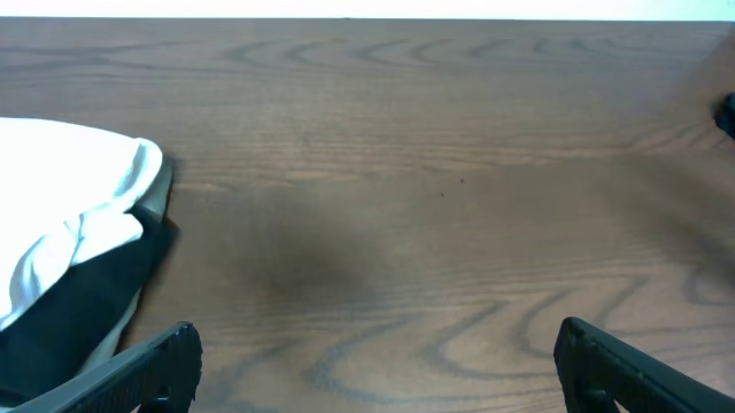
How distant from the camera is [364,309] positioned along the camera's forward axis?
380 millimetres

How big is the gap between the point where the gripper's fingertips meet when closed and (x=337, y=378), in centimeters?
27.9

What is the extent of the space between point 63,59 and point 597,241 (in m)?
0.75

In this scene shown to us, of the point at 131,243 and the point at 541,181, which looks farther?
the point at 541,181

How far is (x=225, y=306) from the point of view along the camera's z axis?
1.196ft

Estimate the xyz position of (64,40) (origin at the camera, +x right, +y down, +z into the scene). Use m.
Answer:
(-0.439, -0.240, 0.530)

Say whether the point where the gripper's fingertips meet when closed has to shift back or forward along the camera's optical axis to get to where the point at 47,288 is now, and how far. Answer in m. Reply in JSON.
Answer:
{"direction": "forward", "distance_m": 0.164}

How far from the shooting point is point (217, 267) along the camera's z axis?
0.38 metres

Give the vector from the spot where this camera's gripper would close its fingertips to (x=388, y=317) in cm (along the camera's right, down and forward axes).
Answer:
(1.9, 7.8, 28.4)

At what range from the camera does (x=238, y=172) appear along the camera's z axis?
449mm

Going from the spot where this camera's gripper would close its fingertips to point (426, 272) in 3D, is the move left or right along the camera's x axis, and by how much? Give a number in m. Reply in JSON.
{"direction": "right", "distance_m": 0.063}

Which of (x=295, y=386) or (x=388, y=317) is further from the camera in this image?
(x=388, y=317)

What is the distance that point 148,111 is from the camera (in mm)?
482

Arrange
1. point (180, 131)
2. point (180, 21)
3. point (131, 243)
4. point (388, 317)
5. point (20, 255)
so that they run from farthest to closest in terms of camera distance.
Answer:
point (180, 21) → point (180, 131) → point (388, 317) → point (131, 243) → point (20, 255)

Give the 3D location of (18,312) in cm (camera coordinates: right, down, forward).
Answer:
(-22.9, 6.8, 24.0)

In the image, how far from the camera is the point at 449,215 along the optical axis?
0.46 m

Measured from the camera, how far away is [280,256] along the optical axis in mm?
399

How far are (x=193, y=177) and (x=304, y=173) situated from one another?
130mm

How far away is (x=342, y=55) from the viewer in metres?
0.59

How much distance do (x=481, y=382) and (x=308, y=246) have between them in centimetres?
22.2

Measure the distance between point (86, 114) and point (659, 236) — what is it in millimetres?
750

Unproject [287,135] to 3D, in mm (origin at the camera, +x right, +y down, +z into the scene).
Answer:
(-109, -94, 489)

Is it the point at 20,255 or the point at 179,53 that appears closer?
the point at 20,255

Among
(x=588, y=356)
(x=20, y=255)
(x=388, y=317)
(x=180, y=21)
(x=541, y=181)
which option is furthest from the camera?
(x=180, y=21)

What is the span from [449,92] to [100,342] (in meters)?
0.53

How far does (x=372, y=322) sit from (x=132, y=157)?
272 millimetres

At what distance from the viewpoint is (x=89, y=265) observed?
0.29 meters
